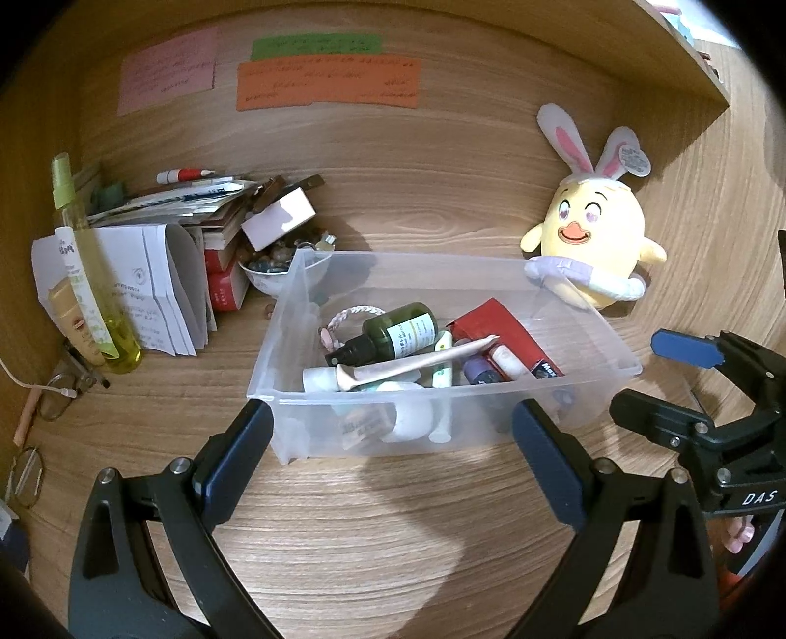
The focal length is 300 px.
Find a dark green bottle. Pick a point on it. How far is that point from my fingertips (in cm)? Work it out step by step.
Where the fingertips would meet: at (391, 396), depth ≈ 13.1 cm
Dark green bottle: at (397, 334), depth ≈ 22.7 cm
Ahead = object depth - fingertip depth = 22.7 - 13.1 = 9.6 cm
Right of the fingertips ≈ 0.4 cm
Down from the fingertips ≈ -2.2 cm
Total distance = √(ahead² + right² + down²) = √(9.6² + 0.4² + (-2.2)²) = 9.9 cm
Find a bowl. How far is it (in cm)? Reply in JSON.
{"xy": [268, 282], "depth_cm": 28.0}
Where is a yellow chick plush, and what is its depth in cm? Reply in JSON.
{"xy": [590, 238], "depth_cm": 28.8}
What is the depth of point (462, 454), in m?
0.193
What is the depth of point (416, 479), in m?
0.177
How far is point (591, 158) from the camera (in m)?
0.337
